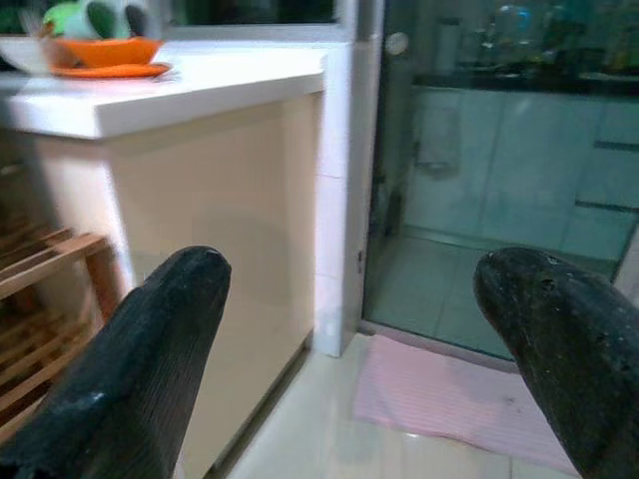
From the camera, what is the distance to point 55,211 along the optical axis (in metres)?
0.498

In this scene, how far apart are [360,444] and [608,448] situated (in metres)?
0.975

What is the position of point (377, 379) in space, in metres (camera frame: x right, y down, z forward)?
(0.159, 0.392, 1.105)

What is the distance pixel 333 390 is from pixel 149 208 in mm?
760

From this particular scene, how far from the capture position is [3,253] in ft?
1.540

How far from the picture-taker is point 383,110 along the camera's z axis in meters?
1.016

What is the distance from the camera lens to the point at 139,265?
0.515 metres

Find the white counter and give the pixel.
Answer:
(200, 86)

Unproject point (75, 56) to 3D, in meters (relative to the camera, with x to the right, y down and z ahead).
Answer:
(-0.443, -0.326, 0.730)

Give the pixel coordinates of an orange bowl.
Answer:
(100, 50)

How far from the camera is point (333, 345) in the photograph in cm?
113.6

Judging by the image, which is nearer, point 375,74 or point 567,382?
point 567,382

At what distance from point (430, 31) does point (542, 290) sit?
1005 millimetres

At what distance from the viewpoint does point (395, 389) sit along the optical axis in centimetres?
107.2

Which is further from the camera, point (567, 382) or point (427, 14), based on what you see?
point (427, 14)

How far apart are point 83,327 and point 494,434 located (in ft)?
2.934

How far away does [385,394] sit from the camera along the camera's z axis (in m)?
1.058

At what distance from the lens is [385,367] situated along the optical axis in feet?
3.755

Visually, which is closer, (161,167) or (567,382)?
(567,382)
